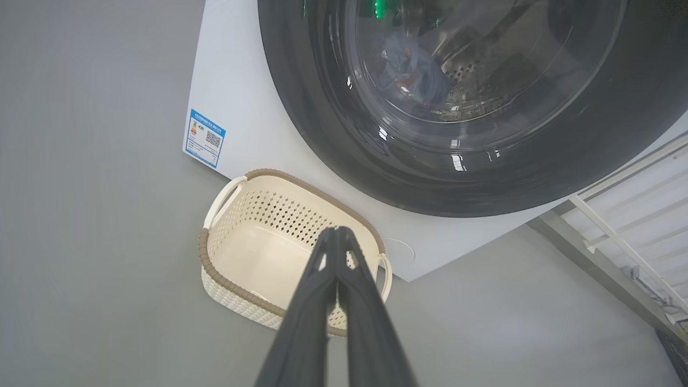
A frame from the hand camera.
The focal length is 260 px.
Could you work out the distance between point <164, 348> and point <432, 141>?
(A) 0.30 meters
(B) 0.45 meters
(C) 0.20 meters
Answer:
B
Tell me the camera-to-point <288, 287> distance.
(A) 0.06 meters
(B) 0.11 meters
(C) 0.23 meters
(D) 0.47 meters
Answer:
D
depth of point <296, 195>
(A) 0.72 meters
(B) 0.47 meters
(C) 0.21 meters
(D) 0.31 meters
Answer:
B
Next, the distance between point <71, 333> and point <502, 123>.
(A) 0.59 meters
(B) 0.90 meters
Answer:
A
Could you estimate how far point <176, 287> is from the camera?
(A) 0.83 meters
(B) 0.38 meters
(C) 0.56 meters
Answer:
B
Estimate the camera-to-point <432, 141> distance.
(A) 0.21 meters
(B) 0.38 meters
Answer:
B
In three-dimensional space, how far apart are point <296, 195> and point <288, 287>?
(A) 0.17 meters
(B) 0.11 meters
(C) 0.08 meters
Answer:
A
